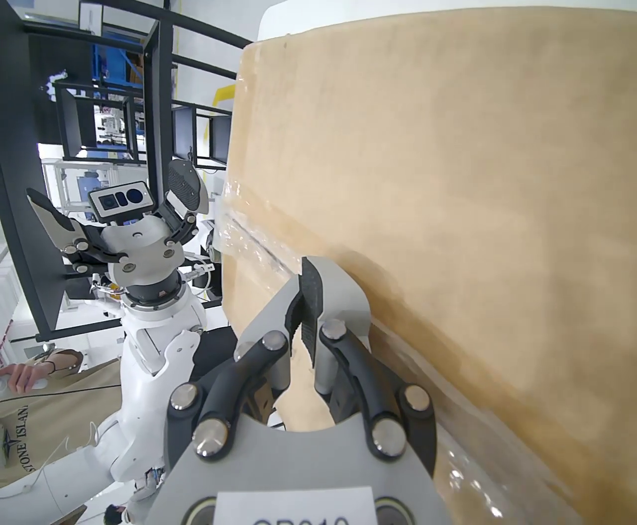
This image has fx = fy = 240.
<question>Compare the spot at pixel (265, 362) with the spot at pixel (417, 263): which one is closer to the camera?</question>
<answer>the spot at pixel (265, 362)</answer>
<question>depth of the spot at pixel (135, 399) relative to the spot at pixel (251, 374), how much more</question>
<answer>28.8 centimeters</answer>
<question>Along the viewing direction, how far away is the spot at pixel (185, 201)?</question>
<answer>23.0 centimeters</answer>
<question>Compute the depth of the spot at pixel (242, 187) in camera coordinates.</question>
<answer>22.9 centimeters</answer>
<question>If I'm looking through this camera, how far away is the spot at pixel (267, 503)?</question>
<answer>4.9 centimeters</answer>
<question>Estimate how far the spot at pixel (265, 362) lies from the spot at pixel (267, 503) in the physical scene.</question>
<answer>3.3 centimeters</answer>
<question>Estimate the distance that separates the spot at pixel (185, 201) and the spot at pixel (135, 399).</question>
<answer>32.7 centimeters</answer>
